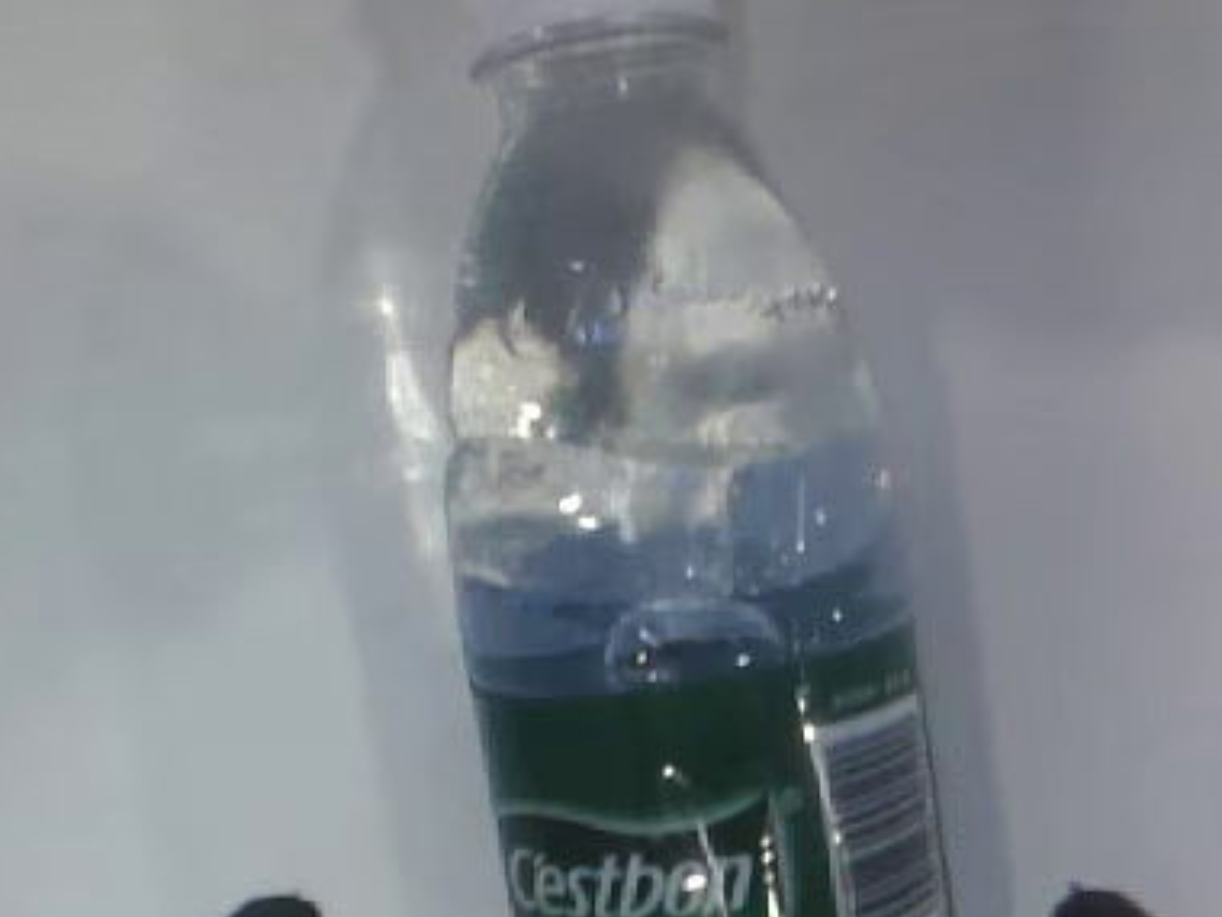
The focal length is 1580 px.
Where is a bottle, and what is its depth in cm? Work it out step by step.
Location: (673, 548)
Edges: (461, 630), (903, 564)
Size in the image = √((903 − 461)² + (630 − 564)²) = 447 px
Real size ≈ 5.6 cm
Distance from the camera = focal length × real size ÷ size in the image = 1580 × 5.6 ÷ 447 = 19.8 cm
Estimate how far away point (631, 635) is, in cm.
18.4
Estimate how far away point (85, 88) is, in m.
0.226
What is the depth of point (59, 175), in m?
0.227
